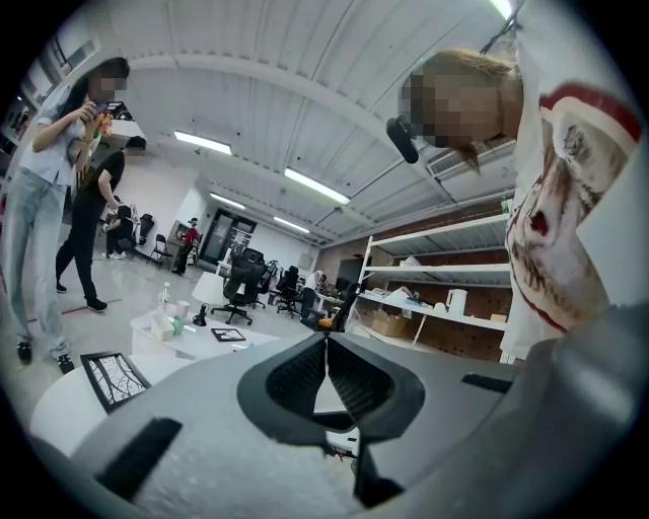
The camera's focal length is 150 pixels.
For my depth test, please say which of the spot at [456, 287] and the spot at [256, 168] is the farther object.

The spot at [256, 168]

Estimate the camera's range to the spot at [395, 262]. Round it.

2.7 meters

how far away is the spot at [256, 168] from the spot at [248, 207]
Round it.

2.2 meters

